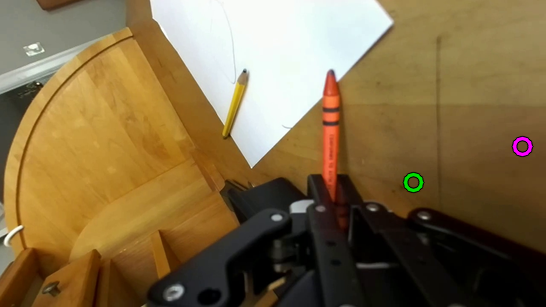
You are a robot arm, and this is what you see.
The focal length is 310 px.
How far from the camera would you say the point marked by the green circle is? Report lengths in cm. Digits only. 13.8
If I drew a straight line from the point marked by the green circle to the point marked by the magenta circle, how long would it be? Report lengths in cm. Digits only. 5.1
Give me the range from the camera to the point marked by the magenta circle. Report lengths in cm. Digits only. 9.0
